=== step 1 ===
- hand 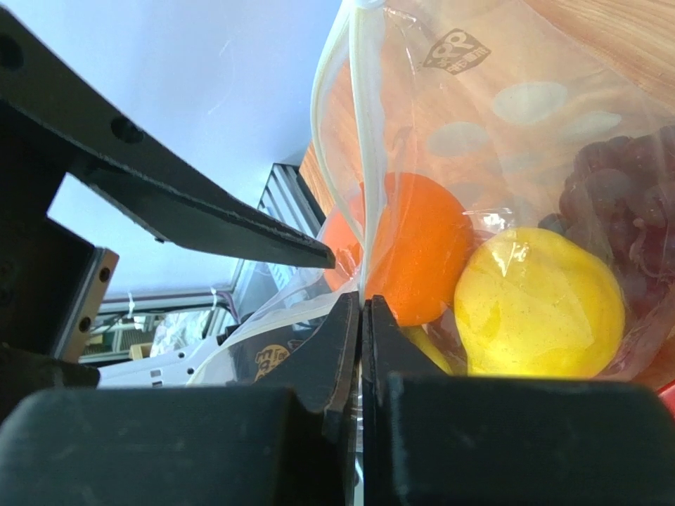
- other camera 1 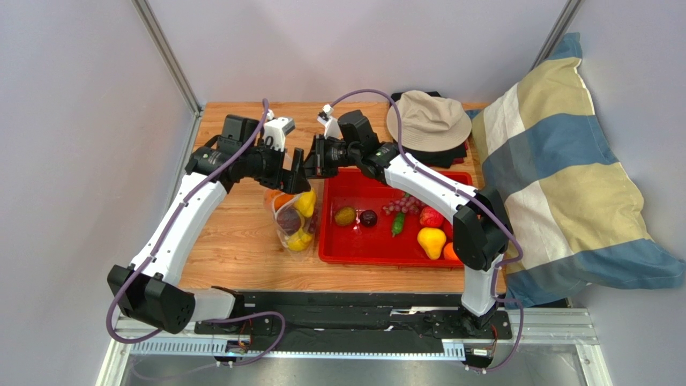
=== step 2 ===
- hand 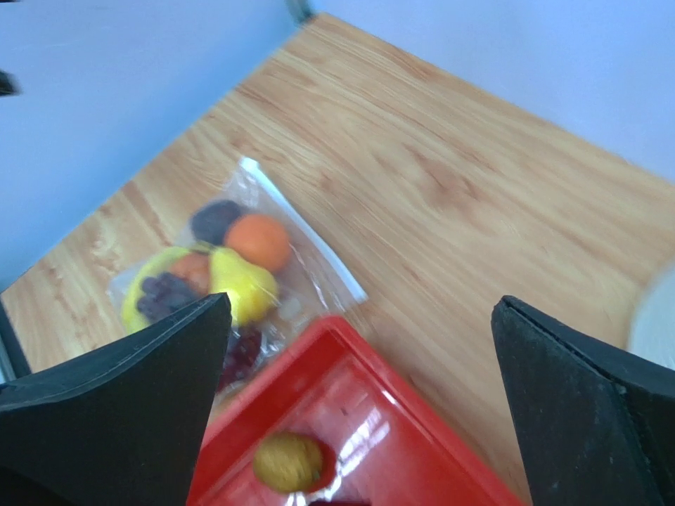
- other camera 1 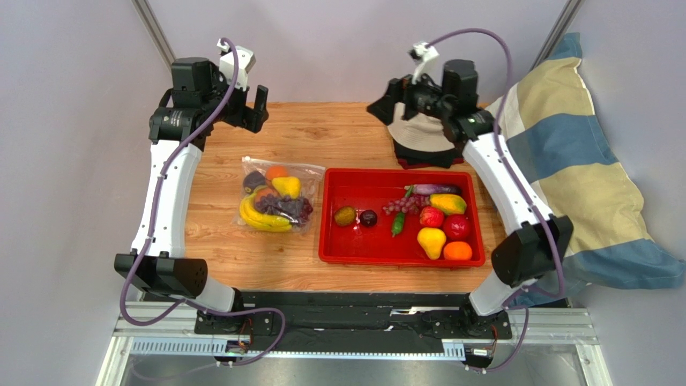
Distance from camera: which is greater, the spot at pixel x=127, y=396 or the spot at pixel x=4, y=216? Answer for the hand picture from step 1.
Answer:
spot at pixel x=4, y=216
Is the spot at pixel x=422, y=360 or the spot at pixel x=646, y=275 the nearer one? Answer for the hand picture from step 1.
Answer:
spot at pixel x=422, y=360
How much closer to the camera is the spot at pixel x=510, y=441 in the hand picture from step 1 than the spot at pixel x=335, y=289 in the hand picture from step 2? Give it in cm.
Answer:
51.5
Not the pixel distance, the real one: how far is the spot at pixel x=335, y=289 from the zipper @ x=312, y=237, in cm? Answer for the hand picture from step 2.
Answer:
8.3
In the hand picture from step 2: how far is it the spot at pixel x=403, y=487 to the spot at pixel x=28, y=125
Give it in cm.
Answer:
69.9
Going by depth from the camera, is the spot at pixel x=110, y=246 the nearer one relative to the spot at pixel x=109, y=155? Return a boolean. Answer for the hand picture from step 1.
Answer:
False
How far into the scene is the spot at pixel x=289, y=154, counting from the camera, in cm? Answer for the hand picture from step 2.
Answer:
66.7
